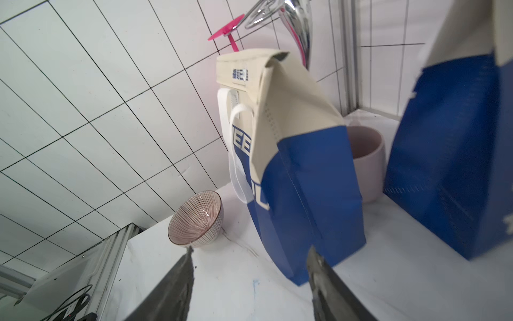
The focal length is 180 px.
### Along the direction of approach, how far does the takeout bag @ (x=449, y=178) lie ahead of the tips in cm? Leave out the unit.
9.7

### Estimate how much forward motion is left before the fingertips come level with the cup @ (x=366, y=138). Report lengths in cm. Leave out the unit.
21.7

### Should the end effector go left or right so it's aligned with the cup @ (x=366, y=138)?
right

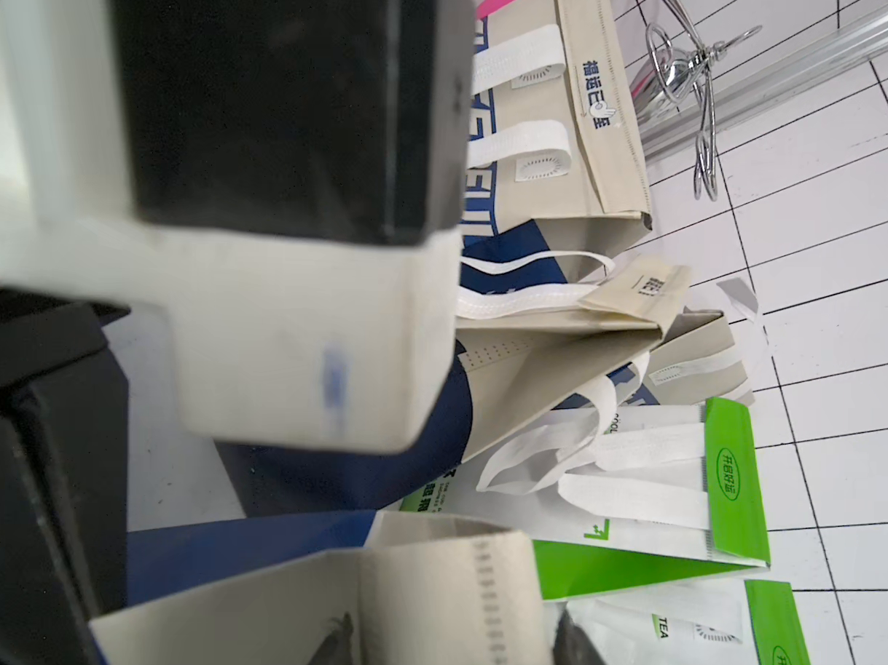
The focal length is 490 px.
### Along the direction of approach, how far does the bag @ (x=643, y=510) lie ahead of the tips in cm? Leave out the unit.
18.1

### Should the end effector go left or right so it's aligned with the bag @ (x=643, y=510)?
right

